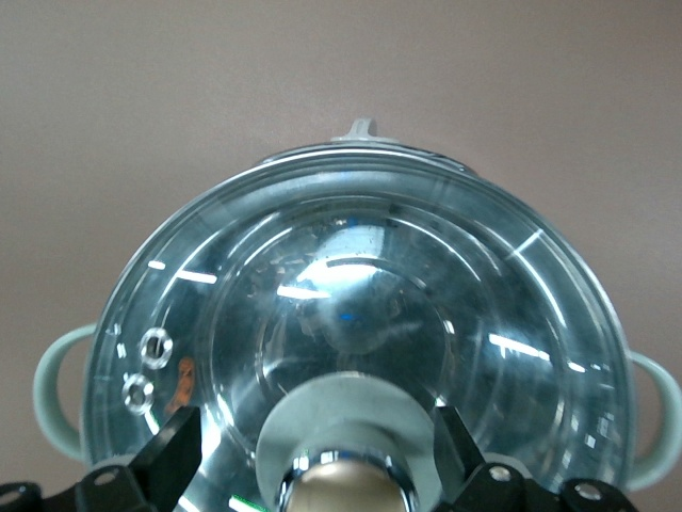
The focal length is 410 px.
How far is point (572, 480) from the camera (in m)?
0.102
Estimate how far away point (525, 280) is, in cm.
18.6
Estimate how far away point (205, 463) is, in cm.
19.6
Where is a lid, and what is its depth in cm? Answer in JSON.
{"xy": [370, 258], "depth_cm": 20.9}
